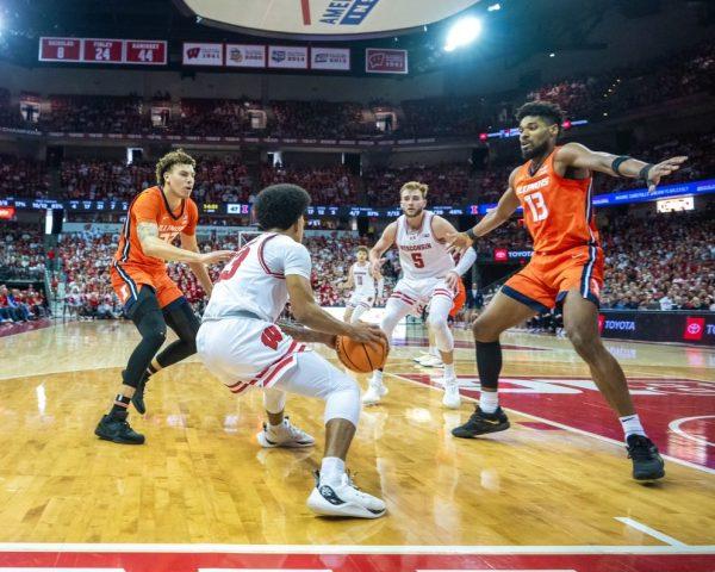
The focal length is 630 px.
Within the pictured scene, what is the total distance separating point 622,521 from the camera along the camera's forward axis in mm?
2756

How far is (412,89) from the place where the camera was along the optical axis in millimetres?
39312

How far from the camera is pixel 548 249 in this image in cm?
423

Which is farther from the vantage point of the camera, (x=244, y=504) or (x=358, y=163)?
(x=358, y=163)

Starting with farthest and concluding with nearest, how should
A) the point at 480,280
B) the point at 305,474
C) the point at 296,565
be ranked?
the point at 480,280 → the point at 305,474 → the point at 296,565

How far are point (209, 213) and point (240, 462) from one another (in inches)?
1233

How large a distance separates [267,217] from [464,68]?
37695 mm

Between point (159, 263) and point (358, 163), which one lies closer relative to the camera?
point (159, 263)

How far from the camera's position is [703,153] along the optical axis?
89.8 ft

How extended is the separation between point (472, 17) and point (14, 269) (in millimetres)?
22638

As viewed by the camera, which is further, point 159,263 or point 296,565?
point 159,263

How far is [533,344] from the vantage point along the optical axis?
15555mm

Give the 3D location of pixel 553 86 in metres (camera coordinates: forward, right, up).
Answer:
(34.44, 10.80, 10.99)

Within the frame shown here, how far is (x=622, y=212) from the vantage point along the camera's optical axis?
3188 cm

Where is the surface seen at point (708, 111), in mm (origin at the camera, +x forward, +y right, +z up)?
(29312, 16453, 8185)

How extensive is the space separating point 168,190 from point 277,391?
1.85m

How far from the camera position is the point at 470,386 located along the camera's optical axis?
7418 mm

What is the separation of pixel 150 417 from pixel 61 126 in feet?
112

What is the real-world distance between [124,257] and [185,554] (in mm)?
3017

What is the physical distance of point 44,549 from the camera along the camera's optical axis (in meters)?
2.28

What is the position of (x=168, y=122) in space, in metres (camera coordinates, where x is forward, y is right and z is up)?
(36.78, -11.11, 9.64)

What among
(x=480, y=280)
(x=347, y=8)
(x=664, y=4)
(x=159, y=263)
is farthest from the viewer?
(x=480, y=280)

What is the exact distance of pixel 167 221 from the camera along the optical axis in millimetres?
4848
